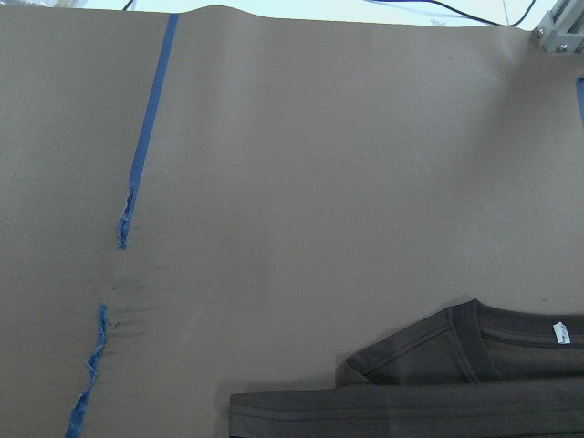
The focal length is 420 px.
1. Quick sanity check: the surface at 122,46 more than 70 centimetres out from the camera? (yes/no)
no
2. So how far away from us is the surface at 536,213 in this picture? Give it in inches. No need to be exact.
14
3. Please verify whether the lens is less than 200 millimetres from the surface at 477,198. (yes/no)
no
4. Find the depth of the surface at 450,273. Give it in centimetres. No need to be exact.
33
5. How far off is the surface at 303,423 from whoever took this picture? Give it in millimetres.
285
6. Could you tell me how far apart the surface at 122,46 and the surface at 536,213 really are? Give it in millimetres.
409
